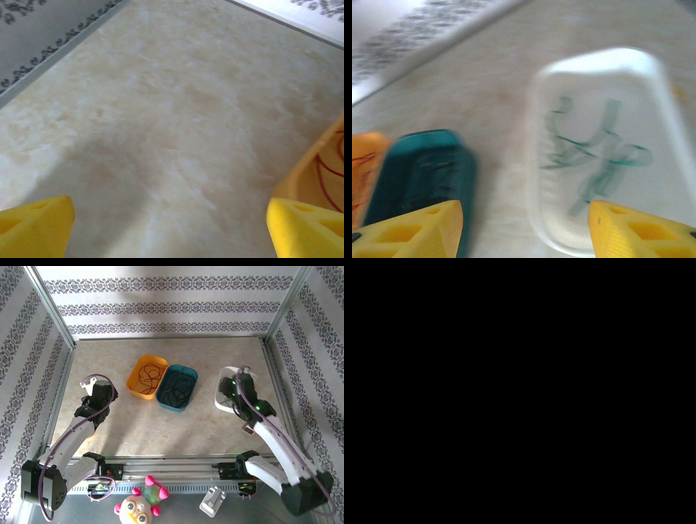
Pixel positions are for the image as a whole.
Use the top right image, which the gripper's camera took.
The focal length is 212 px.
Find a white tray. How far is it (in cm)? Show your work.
Position in the image: (653, 81)
Edge pixels: (525, 175), (684, 125)
Size in the image = sqrt((684 - 525)^2 + (175 - 125)^2) = 167 px
Actual size: about 22.4 cm
Depth = focal length * actual size / size in the image = 212 * 22.4 / 167 = 28.4 cm
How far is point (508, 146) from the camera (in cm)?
35.2
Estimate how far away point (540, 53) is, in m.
0.411
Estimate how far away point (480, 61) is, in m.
0.464
